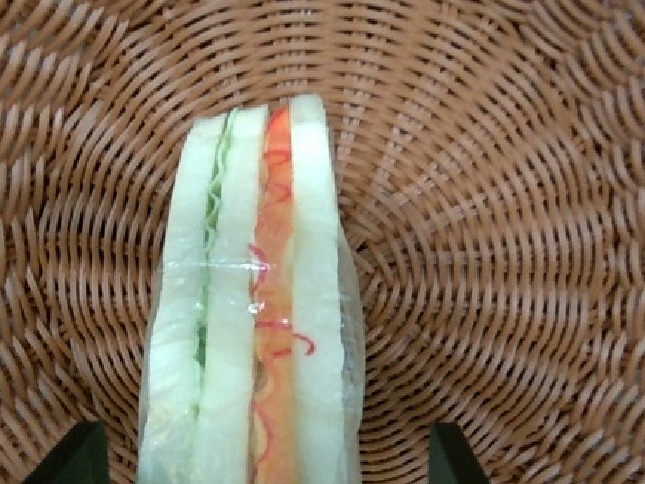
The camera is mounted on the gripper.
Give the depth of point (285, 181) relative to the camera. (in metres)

Looks like 0.164 m.

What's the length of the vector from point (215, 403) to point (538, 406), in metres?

I get 0.142 m.

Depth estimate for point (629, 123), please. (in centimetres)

Point (629, 123) sits about 19.1 cm away.

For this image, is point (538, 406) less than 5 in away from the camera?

no

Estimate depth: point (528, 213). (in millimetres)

Close to 206 mm.

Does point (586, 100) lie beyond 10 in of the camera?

no

